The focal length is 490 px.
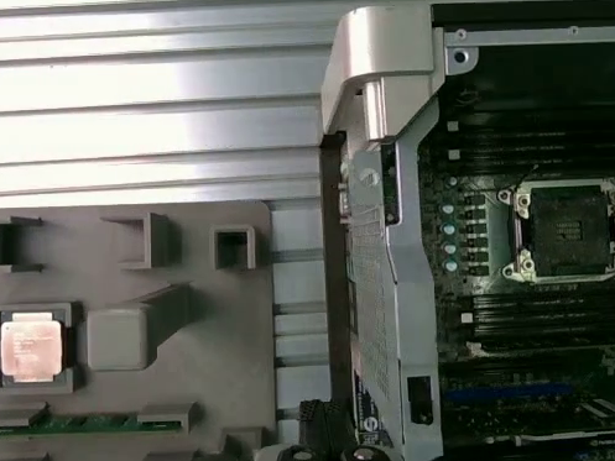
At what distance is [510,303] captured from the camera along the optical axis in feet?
1.182

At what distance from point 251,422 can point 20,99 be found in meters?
0.301

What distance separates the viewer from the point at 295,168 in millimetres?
375

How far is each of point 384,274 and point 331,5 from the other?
247 mm

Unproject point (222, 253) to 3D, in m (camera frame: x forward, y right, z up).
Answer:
(0.341, -0.059, -0.016)

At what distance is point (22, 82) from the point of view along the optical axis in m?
0.366

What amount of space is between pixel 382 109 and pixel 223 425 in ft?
0.870

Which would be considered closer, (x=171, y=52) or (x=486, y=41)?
(x=486, y=41)

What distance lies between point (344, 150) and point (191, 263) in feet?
0.459

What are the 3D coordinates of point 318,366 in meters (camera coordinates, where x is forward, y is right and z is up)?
(0.372, 0.008, -0.103)

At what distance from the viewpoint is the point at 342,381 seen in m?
0.357

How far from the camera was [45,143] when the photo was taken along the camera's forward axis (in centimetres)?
36.6

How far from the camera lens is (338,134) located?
0.323m

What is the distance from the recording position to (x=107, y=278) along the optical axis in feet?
1.178

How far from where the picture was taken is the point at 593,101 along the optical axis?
358mm

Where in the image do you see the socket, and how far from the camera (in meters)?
(568, 228), 0.363 meters

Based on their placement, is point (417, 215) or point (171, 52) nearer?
point (417, 215)
